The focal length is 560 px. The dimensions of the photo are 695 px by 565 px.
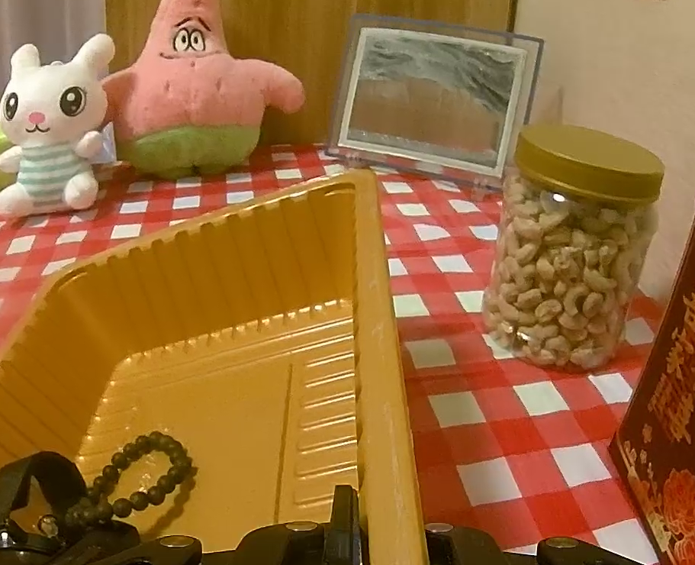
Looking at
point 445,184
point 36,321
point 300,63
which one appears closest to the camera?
point 36,321

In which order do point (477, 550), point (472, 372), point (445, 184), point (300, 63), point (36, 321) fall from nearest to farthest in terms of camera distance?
point (477, 550) < point (36, 321) < point (472, 372) < point (445, 184) < point (300, 63)

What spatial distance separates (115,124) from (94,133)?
0.150 feet

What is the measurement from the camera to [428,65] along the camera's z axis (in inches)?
22.53

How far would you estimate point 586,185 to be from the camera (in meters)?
0.288

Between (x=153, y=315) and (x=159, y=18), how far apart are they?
411 millimetres

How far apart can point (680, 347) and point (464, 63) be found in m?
0.428

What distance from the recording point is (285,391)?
0.235 m

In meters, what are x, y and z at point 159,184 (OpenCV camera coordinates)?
(-0.201, -0.109, 0.586)

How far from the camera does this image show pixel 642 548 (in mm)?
219

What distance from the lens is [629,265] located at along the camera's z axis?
30.6cm

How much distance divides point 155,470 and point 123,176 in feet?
1.555

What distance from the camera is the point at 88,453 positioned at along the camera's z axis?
0.234 metres

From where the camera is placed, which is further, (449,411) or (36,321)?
(449,411)

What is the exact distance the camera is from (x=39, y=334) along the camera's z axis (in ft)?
0.824

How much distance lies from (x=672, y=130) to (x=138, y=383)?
0.423m

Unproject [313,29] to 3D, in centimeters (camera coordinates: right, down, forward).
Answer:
(-4.2, -30.2, 63.1)

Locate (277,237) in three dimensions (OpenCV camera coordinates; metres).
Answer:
(-0.034, -0.023, 0.280)

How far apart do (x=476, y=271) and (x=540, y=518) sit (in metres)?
0.235

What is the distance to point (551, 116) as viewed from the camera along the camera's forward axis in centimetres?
59.5

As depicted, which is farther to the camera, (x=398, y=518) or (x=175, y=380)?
(x=175, y=380)

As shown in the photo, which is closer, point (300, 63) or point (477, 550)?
point (477, 550)

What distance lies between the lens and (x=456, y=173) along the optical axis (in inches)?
23.14
